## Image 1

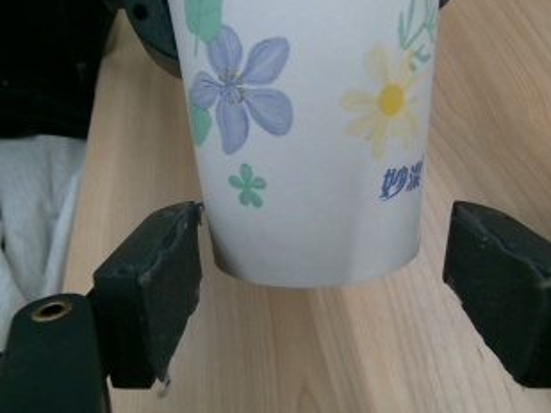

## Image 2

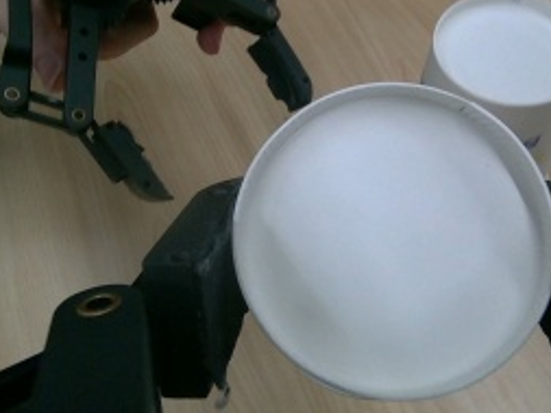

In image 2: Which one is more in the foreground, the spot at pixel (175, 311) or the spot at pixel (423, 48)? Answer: the spot at pixel (175, 311)
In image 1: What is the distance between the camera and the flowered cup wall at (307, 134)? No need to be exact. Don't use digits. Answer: three inches
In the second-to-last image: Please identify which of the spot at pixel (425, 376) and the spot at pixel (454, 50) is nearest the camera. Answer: the spot at pixel (425, 376)
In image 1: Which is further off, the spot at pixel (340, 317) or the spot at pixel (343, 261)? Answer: the spot at pixel (340, 317)
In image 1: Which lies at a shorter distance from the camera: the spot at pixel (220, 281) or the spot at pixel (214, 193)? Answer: the spot at pixel (214, 193)
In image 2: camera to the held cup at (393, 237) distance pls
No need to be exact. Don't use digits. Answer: three inches
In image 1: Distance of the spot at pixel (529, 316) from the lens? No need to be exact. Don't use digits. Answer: three inches
